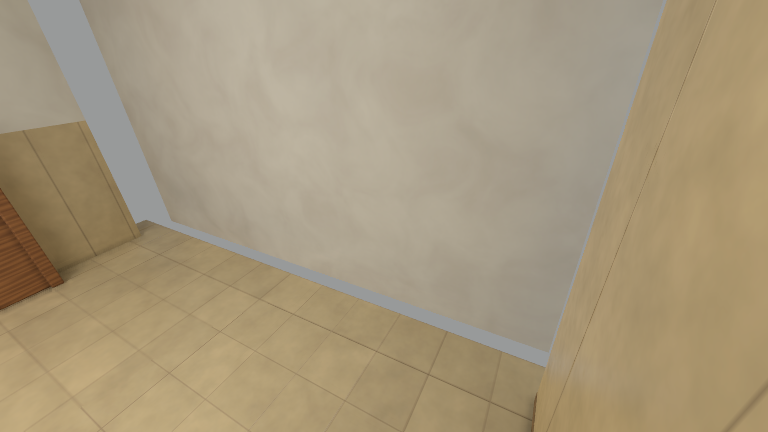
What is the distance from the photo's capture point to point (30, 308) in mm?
2056

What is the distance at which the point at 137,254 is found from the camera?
101.80 inches

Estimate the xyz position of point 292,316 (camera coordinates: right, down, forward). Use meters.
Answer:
(-0.571, 0.627, 1.908)

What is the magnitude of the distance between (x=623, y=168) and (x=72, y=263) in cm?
356.5

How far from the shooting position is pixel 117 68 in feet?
7.808

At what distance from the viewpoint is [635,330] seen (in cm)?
46.0

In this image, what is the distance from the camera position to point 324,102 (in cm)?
160.4

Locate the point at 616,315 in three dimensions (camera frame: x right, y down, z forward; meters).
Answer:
(0.424, 0.182, 0.558)

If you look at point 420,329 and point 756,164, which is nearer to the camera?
point 756,164

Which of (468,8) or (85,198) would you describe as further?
(85,198)

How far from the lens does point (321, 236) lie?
208.9cm

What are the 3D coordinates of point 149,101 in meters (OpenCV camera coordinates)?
(-1.815, -0.886, 2.367)

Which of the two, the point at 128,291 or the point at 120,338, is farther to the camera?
the point at 128,291

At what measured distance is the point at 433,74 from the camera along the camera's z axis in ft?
4.213

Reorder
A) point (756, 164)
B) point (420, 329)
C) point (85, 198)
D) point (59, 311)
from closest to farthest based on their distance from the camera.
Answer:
point (756, 164)
point (420, 329)
point (59, 311)
point (85, 198)

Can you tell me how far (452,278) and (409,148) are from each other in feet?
2.485

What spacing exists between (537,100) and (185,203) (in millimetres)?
2931

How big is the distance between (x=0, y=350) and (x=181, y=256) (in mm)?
1035

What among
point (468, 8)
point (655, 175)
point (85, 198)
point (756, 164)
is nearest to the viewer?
point (756, 164)

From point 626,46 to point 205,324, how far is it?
2.396 m

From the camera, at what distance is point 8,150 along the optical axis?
2053 millimetres

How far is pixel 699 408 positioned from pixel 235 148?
92.55 inches

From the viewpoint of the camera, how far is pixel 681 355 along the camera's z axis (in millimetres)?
327
